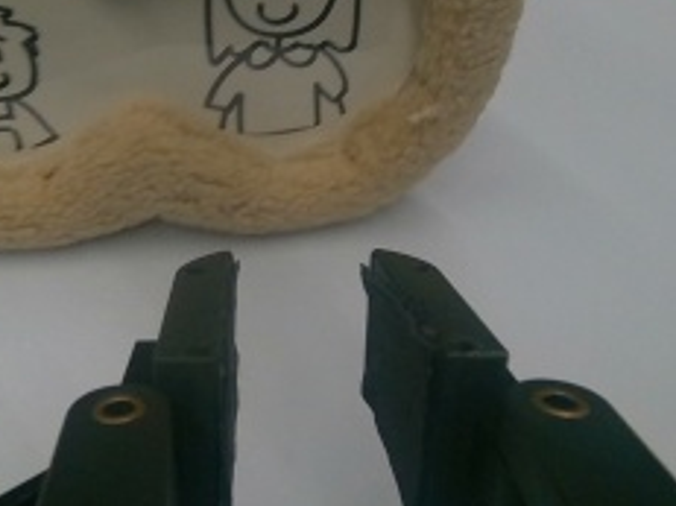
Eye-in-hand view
Q: I need to know: is the surface at (457, 214) over 20 in from the camera?
A: no
Q: Looking at this photo, what's the depth of the surface at (323, 355)? No need to be exact.
A: 8 in
Q: I want to know how far the surface at (408, 469) is from the camera. No need to be exact.
A: 3 in
Q: If I'm looking through this camera, how far away is the surface at (551, 103)? No need to be exact.
A: 11 in
Q: Could you estimate how far the surface at (595, 103) is from the camera? No need to be exact.
A: 12 in
Q: If I drew a straight line from the surface at (595, 103) to the surface at (282, 428), how long would it be? No need to be exact.
A: 8 in
